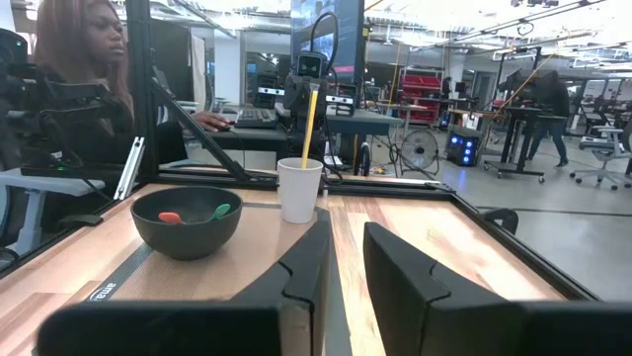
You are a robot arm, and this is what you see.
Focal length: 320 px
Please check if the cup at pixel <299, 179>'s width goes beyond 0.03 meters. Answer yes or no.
yes
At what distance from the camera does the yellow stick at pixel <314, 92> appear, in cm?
about 49.9 centimeters
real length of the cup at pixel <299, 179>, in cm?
about 12.7 centimeters
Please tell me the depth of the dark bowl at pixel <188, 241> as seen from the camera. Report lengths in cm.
about 41.0 centimeters
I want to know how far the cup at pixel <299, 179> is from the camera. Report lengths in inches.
about 22.2 inches
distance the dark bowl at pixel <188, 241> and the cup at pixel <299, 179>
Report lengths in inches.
about 8.6 inches
